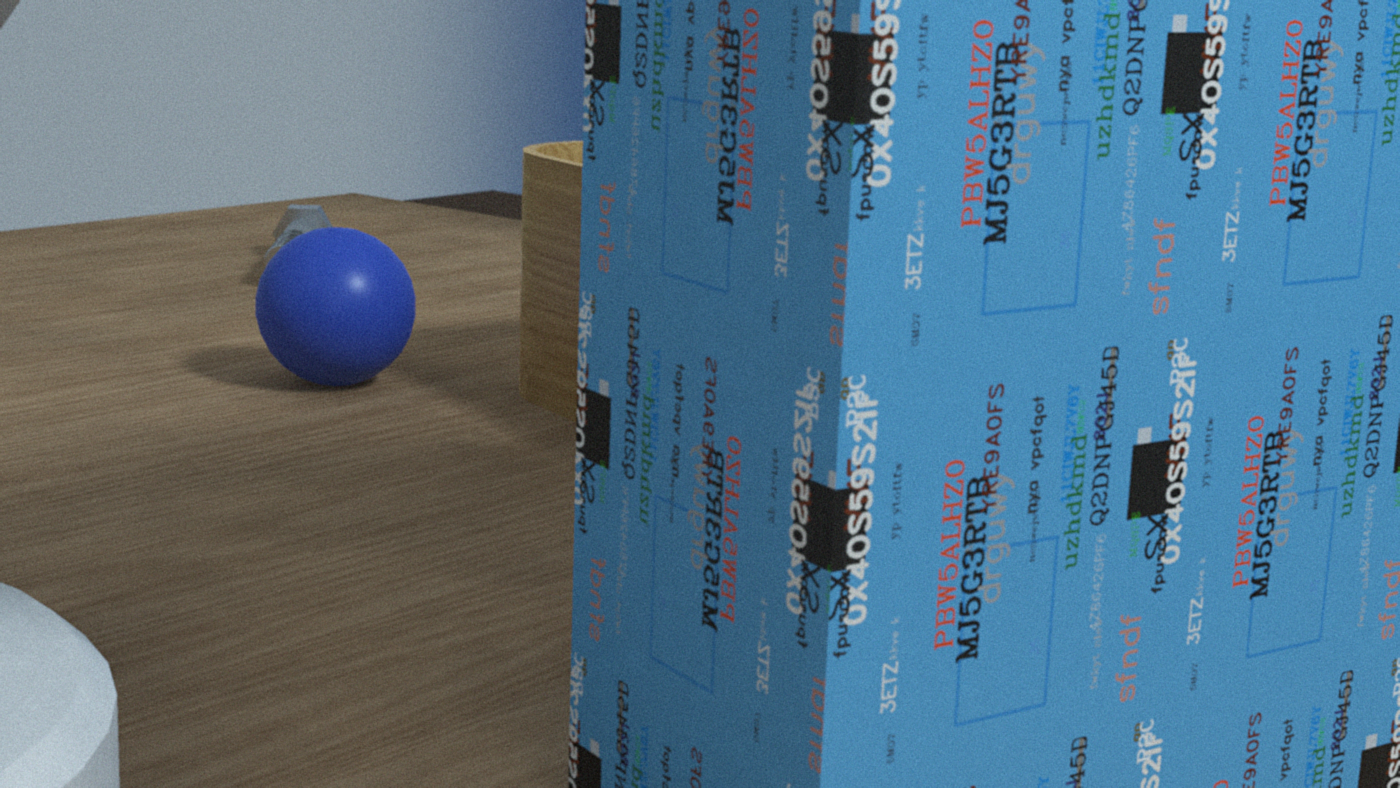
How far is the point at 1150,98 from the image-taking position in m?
0.266

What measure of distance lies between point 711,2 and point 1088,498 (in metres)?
0.080

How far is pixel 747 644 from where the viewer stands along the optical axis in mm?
270

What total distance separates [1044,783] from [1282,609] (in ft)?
0.154

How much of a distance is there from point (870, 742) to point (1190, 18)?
9.9 cm

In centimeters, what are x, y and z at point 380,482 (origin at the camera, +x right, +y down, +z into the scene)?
(-7.3, 2.0, 48.4)

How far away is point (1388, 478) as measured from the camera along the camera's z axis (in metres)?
0.308

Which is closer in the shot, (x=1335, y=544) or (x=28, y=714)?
(x=28, y=714)

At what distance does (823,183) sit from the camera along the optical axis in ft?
0.812

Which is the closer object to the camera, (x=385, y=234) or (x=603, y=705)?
(x=603, y=705)

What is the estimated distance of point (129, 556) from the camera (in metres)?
0.425

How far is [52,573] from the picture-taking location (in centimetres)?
41.2

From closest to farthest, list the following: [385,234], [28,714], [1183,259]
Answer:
[28,714] < [1183,259] < [385,234]

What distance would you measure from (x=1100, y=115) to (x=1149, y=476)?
5.0cm

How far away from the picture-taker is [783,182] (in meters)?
0.254

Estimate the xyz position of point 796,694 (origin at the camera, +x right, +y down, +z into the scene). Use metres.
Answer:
(0.012, 0.037, 0.262)

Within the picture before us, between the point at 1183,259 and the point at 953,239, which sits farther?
the point at 1183,259

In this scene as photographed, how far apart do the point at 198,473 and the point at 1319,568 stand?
10.76 inches

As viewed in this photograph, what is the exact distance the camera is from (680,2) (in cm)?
26.9

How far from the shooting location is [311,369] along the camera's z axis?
1.843 ft

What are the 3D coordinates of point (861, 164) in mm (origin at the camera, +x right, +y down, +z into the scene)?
(19, -26, 243)

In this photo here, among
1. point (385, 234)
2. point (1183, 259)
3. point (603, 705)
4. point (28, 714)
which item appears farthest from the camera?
point (385, 234)

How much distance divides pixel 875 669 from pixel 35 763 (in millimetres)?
99
